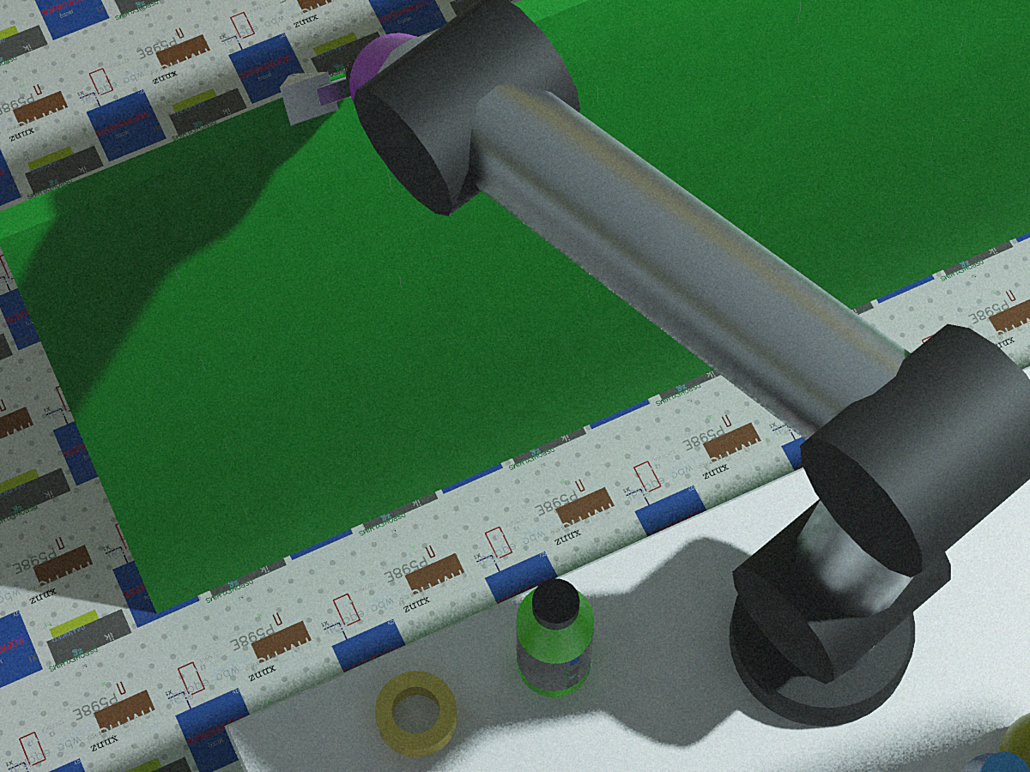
Operator: Can you measure the point at <91, 770> to the bottle near <554, 638>? (in m) No need to be exact.
Robot: 0.9 m
Operator: Can you measure the point at <608, 256> to the point at <790, 702>? (in m) No need to be exact.
Robot: 0.4 m
Operator: Can you measure the point at <566, 766> to the point at <366, 51>? (in m) No need to be exact.
Robot: 0.5 m
Operator: Find the depth of the point at <91, 770>. (in m) No need to be exact.
Robot: 2.4 m
Operator: Looking at this photo, what's the depth of the bottle near <554, 638>? (in m) No need to be exact.
Robot: 1.6 m
